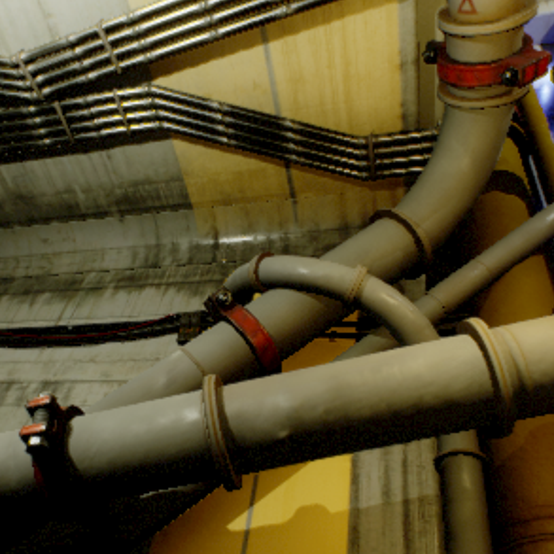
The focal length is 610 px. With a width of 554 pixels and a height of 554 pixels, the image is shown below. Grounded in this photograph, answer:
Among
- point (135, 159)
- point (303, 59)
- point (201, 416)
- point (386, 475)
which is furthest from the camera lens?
point (135, 159)

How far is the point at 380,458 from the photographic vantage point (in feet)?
13.5

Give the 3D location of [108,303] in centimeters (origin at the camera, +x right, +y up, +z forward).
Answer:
(-172, -28, 602)

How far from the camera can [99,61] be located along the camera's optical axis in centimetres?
527

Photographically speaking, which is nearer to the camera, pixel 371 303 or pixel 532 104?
pixel 371 303

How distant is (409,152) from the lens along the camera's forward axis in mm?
5553

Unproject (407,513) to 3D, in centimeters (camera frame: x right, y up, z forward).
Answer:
(82, -151, 379)

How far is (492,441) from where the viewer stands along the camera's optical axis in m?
3.99

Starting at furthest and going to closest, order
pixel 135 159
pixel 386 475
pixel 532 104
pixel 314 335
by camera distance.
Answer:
pixel 532 104 > pixel 135 159 > pixel 314 335 > pixel 386 475

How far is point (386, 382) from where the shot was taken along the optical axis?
310 cm

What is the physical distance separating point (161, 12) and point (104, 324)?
2710mm

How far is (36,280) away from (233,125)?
286 centimetres

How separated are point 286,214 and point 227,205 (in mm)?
605

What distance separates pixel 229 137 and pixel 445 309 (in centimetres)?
249

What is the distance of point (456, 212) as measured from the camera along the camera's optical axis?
5021 millimetres

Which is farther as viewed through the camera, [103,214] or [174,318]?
[103,214]

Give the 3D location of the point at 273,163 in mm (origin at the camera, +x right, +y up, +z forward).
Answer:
(-59, 1047, 5893)

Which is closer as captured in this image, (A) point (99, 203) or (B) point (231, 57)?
(B) point (231, 57)

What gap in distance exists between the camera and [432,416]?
121 inches

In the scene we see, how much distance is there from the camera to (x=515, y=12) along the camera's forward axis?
4403 millimetres

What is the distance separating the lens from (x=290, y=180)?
5.99 meters

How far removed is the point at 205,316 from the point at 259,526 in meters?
2.12

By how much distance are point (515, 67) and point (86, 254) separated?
4488mm
